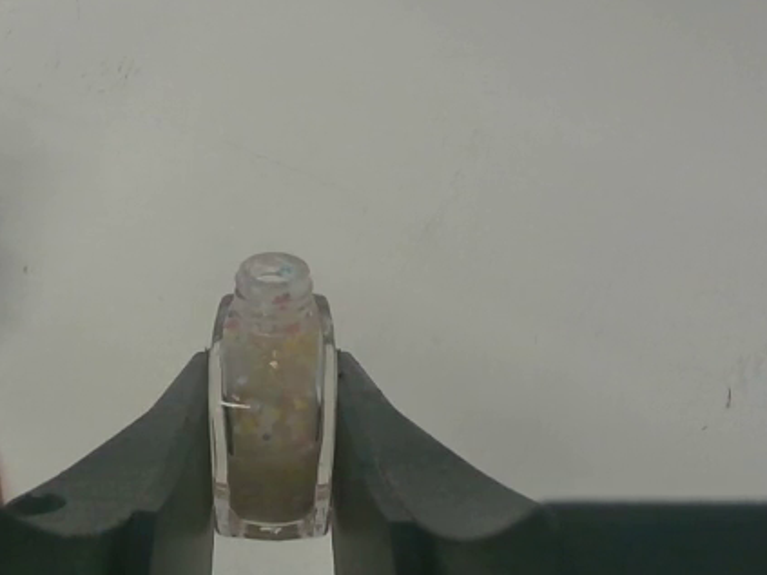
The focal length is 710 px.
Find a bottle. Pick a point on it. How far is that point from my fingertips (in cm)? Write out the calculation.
Where the fingertips would meet: at (274, 366), depth ≈ 14.9 cm
Bottle: at (272, 350), depth ≈ 11.3 cm
Forward = object depth - fingertip depth = 11.3 - 14.9 = -3.6 cm
Right of the fingertips ≈ 0.0 cm
Down from the fingertips ≈ -0.7 cm
Straight-line distance = √(forward² + right² + down²) = √((-3.6)² + 0.0² + (-0.7)²) = 3.7 cm
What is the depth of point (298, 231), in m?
0.546
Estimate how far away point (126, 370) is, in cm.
54.9
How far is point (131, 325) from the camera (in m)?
0.560
